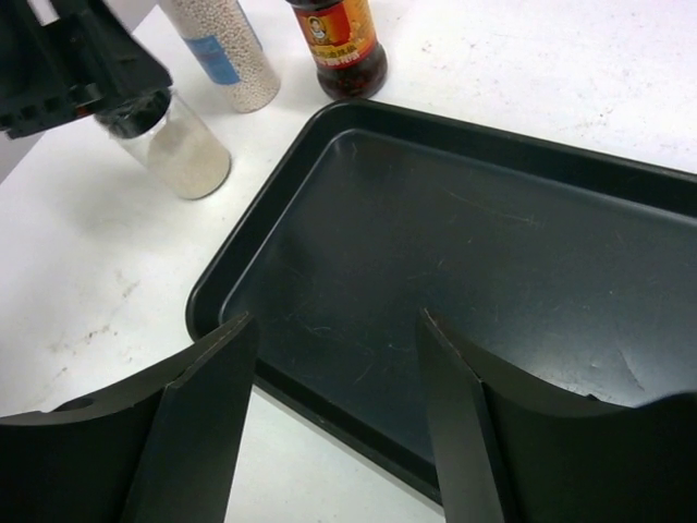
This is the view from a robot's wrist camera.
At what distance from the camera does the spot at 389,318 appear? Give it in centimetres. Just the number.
29.8
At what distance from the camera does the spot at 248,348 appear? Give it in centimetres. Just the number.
13.4
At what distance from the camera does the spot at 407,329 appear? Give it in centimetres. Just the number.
29.1
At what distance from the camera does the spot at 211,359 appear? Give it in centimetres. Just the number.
10.1
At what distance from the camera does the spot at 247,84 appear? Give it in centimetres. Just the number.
40.7
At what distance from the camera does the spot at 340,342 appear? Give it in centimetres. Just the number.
30.1
